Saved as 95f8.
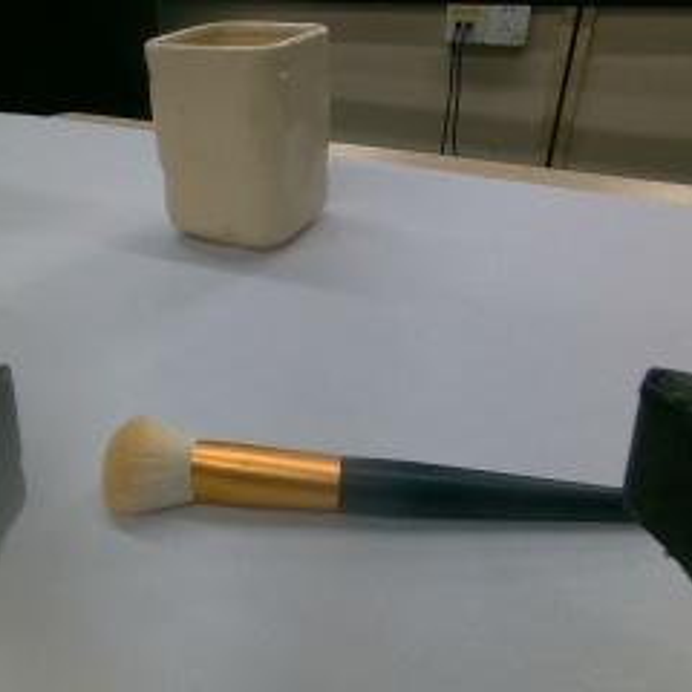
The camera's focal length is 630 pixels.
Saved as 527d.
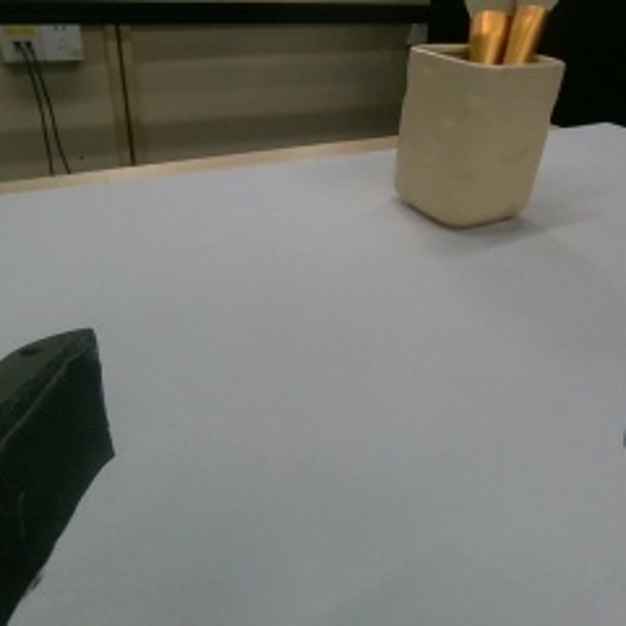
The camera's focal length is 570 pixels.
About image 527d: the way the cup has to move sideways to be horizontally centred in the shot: left.
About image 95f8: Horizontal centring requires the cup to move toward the right.
